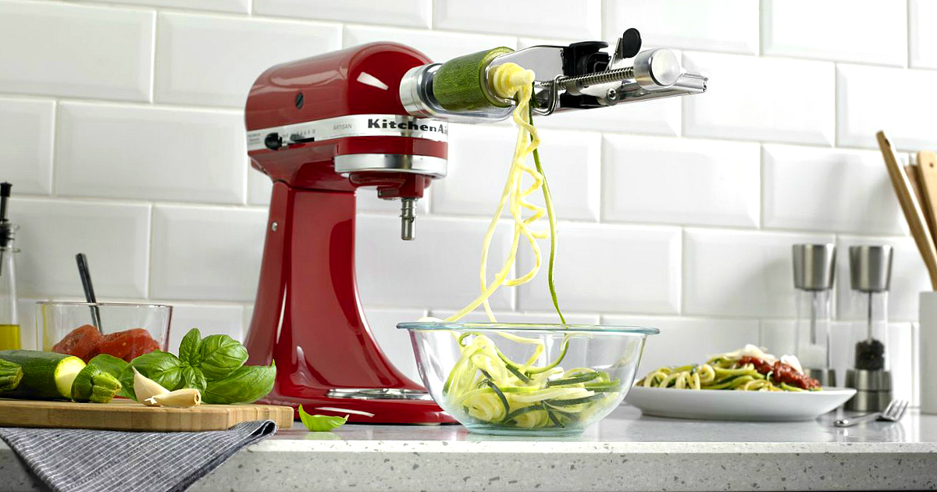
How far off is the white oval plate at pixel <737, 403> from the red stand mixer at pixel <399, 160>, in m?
0.43 m
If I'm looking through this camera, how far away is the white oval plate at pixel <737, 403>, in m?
1.61 m
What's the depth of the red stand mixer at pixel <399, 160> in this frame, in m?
1.50 m
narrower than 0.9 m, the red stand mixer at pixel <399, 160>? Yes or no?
yes
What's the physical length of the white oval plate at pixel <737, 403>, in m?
0.23 m
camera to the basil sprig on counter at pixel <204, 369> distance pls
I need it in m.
1.37 m
